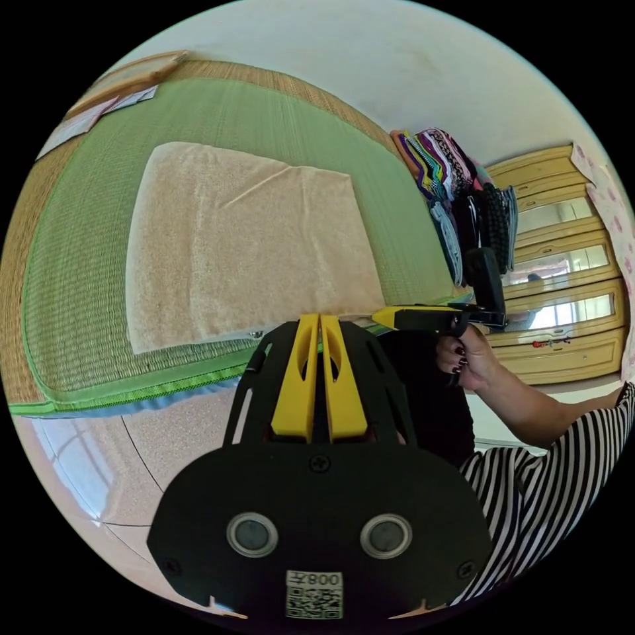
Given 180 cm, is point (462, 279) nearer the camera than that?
yes
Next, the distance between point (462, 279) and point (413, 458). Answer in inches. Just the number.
40.1
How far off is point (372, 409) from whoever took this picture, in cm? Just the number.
6.9
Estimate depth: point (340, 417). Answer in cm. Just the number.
6.7
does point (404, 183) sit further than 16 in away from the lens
yes
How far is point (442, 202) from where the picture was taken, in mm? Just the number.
725
